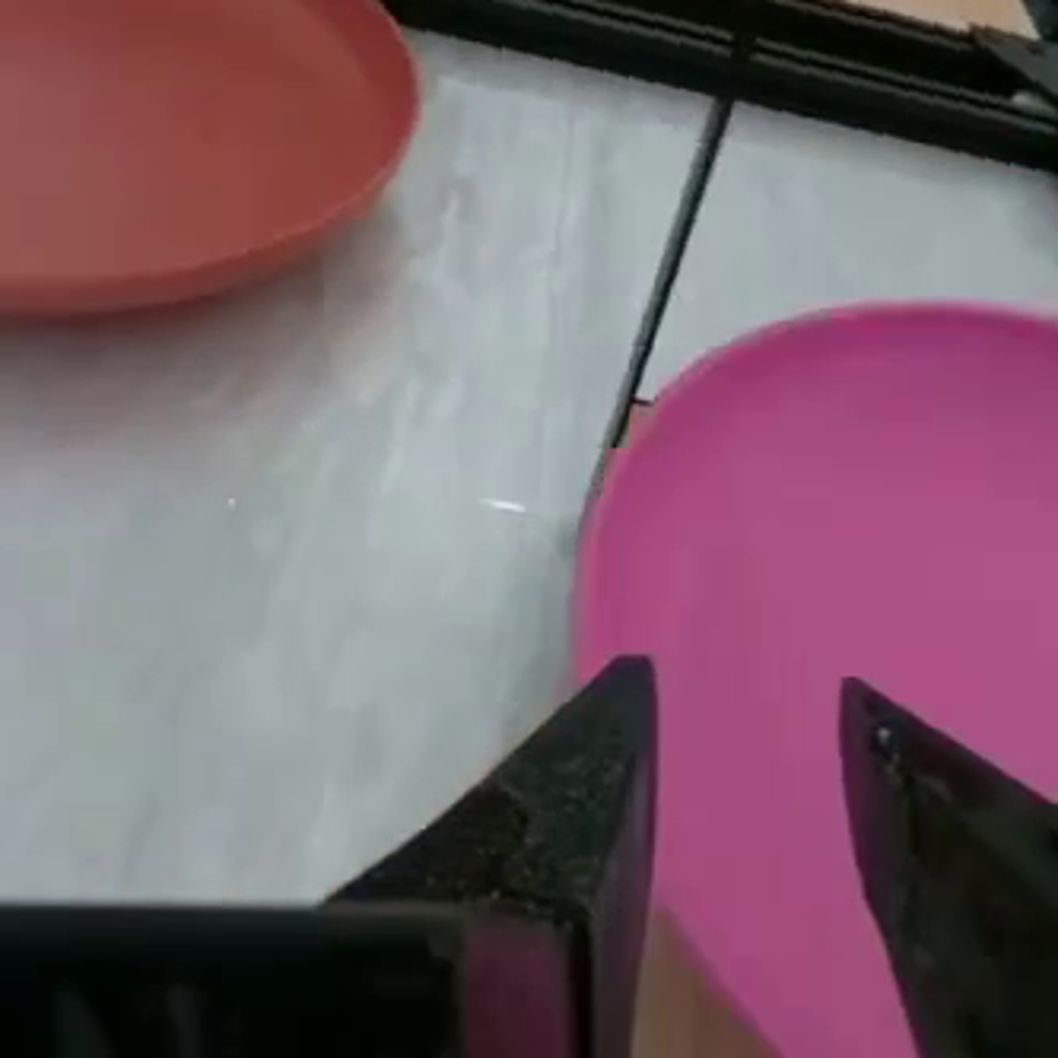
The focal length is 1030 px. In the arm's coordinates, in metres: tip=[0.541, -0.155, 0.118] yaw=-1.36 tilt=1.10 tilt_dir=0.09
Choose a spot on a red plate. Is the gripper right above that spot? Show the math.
Red plate: pixel (17, 125)
Going straight down, the gripper lands at: (542, 1014)
Offset right in the picture ≈ -0.179 m
Offset up in the picture ≈ 0.235 m
Picture right, in the arm's axes = (cos(yaw), sin(yaw)) = (cos(-1.36), sin(-1.36)) = (0.209, -0.978)
Picture up, in the arm's axes = (-sin(yaw), cos(yaw)) = (0.978, 0.209)
Move = offset right · picture right + offset up · picture up = -0.179 · (0.209, -0.978) + 0.235 · (0.978, 0.209) = (0.192, 0.224) m
Goal = tip + move = (0.541, -0.155) + (0.192, 0.224) = (0.733, 0.069) m
Length of the move = √(0.192² + 0.224²) = 0.295 m
Lined up (within 0.02 m)? 0.295 ≥ 0.02, so no
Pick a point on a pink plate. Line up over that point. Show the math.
Pink plate: pixel (951, 500)
Going straight down, the gripper lands at: (542, 1014)
Offset right in the picture ≈ 0.094 m
Offset up in the picture ≈ 0.123 m
Picture right, in the arm's axes = (cos(yaw), sin(yaw)) = (cos(-1.36), sin(-1.36)) = (0.209, -0.978)
Picture up, in the arm's axes = (-sin(yaw), cos(yaw)) = (0.978, 0.209)
Move = offset right · picture right + offset up · picture up = 0.094 · (0.209, -0.978) + 0.123 · (0.978, 0.209) = (0.140, -0.066) m
Goal = tip + move = (0.541, -0.155) + (0.140, -0.066) = (0.681, -0.221) m
Length of the move = √(0.140² + (-0.066)²) = 0.155 m
Lined up before the move (within 0.02 m)? 0.155 ≥ 0.02, so no
